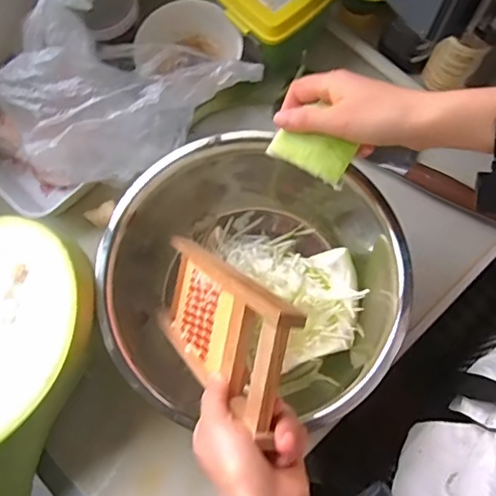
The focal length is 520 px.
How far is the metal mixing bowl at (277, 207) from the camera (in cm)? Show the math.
Edge pixels: (96, 280), (412, 280)
Actual span ≈ 33.8 cm
Span in pixels = 412 - 96 = 316 px
Depth = focal length * actual span / span in pixels = 520 * 33.8 / 316 = 55.6 cm
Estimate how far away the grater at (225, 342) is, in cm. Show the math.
Edge pixels: (175, 236), (270, 450)
Actual span ≈ 19.6 cm
Span in pixels = sqrt((270 - 175)^2 + (450 - 236)^2) = 234 px
Depth = focal length * actual span / span in pixels = 520 * 19.6 / 234 = 43.6 cm
